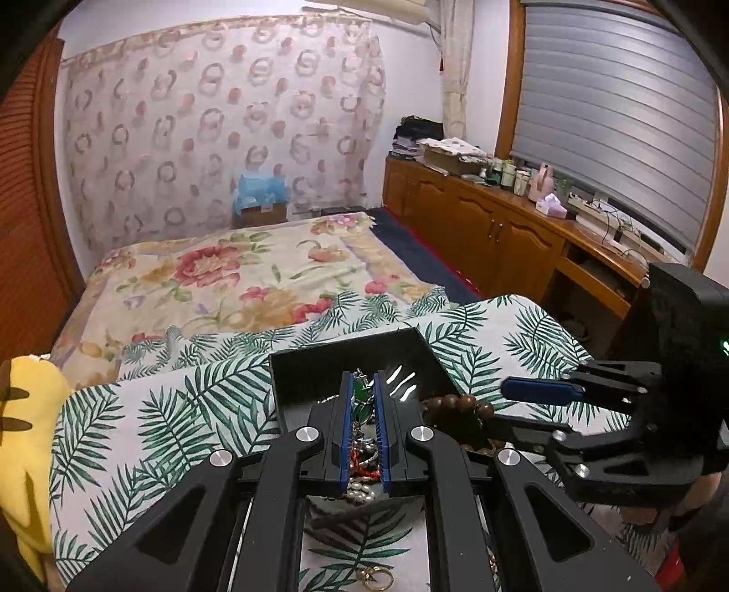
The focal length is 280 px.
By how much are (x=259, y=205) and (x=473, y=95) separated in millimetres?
1746

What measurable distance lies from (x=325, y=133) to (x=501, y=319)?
6.156ft

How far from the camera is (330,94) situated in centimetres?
150.4

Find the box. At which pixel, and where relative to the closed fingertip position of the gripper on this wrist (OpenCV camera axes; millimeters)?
[319,364], offset (-36, 9, 92)

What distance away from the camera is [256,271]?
0.929 metres

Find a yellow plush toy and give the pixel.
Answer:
(27,432)

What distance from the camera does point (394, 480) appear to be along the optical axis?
0.223 ft

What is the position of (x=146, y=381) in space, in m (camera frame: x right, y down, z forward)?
(-0.226, 0.075, 0.220)

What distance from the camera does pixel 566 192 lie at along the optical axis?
46.39 inches

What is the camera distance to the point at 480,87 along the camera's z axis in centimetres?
142.6

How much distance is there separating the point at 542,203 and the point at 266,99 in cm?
175.7

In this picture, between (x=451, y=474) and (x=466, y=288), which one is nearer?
(x=451, y=474)

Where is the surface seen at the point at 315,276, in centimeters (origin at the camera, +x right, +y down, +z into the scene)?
(-16.3, -11.3, 92.4)

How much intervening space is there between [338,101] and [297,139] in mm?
404

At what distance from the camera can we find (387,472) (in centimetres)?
7.1

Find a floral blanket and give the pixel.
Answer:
(237, 278)

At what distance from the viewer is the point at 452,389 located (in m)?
0.200

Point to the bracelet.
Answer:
[455,405]

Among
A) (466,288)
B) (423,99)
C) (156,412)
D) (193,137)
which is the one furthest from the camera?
(423,99)

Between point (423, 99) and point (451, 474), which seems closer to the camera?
point (451, 474)

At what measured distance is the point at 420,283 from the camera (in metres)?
0.940
